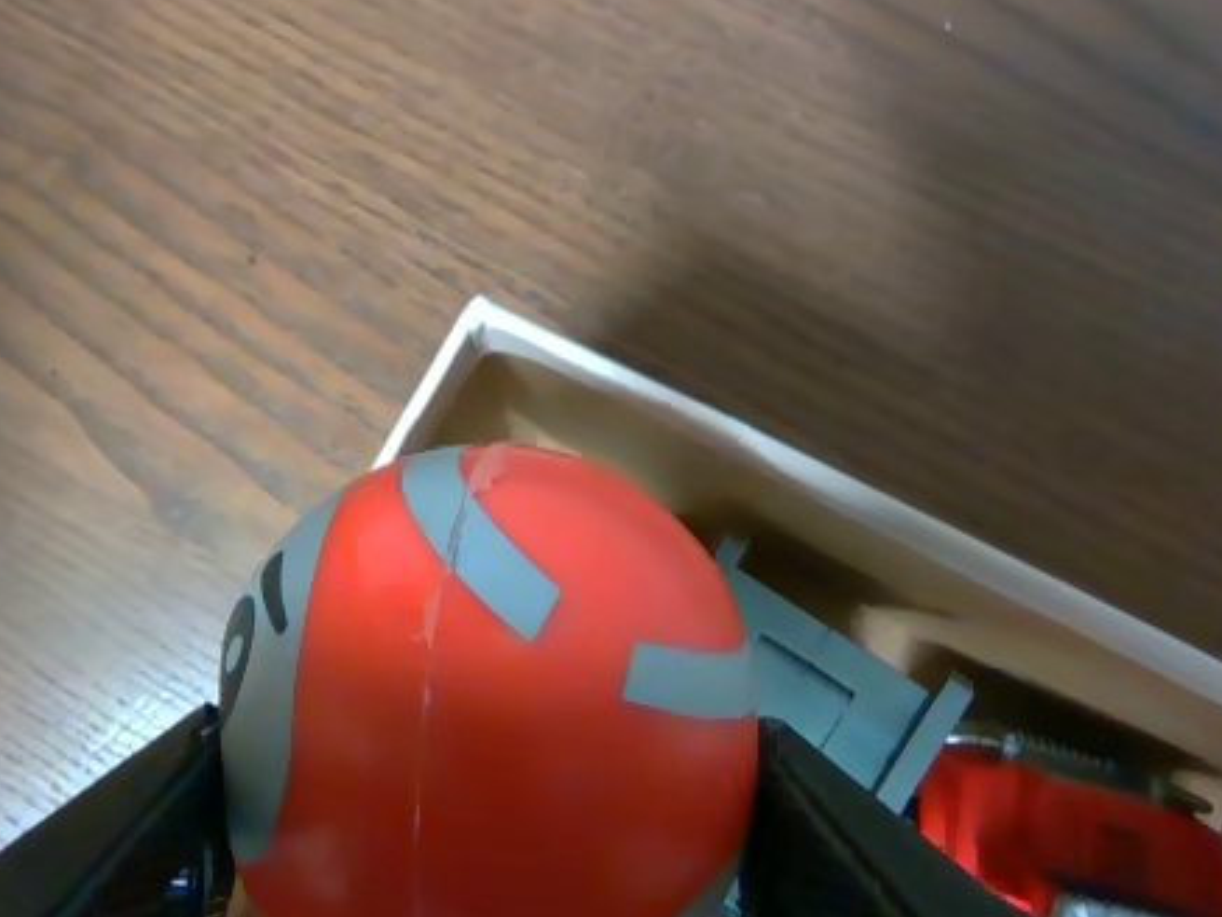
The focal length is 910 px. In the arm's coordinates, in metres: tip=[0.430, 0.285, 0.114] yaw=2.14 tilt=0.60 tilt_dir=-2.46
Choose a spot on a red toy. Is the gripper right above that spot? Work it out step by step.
Red toy: pixel (1047, 834)
Where the gripper would land: (482, 787)
Gap right in the image: about 0.094 m
Gap up in the image: about -0.021 m
Image right, in the arm's axes = (cos(yaw), sin(yaw)) = (cos(2.14), sin(2.14)) = (-0.539, 0.842)
Image up, in the arm's axes = (-sin(yaw), cos(yaw)) = (-0.842, -0.539)
Move = gap right * image right + gap up * image up = 0.094 * (-0.539, 0.842) + (-0.021) * (-0.842, -0.539) = (-0.033, 0.090) m
New position = tip + move = (0.430, 0.285) + (-0.033, 0.090) = (0.397, 0.375) m
Length of the move = sqrt((-0.033)^2 + 0.090^2) = 0.096 m
Lined up (within 0.02 m)? 0.096 >= 0.02, so no
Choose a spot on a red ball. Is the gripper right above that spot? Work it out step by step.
Red ball: pixel (487, 742)
Where the gripper would land: (482, 787)
Gap right in the image: about 0.002 m
Gap up in the image: about 0.007 m
Image right, in the arm's axes = (cos(yaw), sin(yaw)) = (cos(2.14), sin(2.14)) = (-0.539, 0.842)
Image up, in the arm's axes = (-sin(yaw), cos(yaw)) = (-0.842, -0.539)
Move = gap right * image right + gap up * image up = 0.002 * (-0.539, 0.842) + 0.007 * (-0.842, -0.539) = (-0.007, -0.002) m
New position = tip + move = (0.430, 0.285) + (-0.007, -0.002) = (0.423, 0.283) m
Length of the move = sqrt((-0.007)^2 + (-0.002)^2) = 0.007 m
Lined up (within 0.02 m)? 0.007 < 0.02, so yes
